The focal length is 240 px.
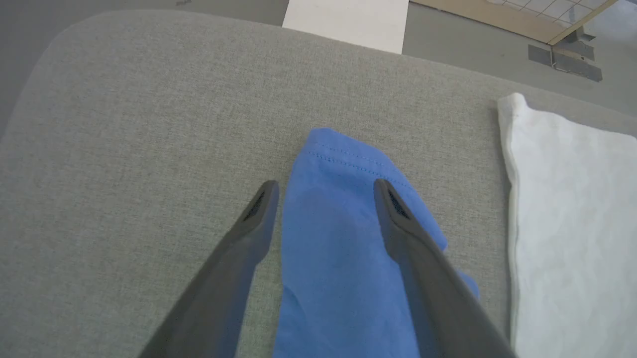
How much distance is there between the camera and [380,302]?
14.4 cm

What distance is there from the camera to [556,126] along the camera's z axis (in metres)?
0.201

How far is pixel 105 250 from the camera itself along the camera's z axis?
153mm

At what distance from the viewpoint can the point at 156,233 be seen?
157 millimetres

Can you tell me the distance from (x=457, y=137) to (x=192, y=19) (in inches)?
9.62

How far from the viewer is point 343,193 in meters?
0.169

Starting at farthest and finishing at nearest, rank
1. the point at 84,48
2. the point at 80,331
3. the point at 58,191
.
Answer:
1. the point at 84,48
2. the point at 58,191
3. the point at 80,331

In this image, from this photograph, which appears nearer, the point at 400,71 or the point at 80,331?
the point at 80,331

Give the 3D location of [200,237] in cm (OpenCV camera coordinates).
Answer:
(-7.5, 4.4, 15.7)

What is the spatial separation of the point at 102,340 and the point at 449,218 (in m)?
0.235

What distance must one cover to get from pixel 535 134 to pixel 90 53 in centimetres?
36.9

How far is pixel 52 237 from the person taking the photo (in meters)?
0.154

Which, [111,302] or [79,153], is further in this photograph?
[79,153]

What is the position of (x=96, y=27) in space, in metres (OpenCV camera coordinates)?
(-0.186, -0.120, 0.197)

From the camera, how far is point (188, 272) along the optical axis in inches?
5.97

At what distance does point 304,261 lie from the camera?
159 mm

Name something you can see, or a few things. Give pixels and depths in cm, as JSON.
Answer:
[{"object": "white box", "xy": [348, 20], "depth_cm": 45.2}]

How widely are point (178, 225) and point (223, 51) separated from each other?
140 mm
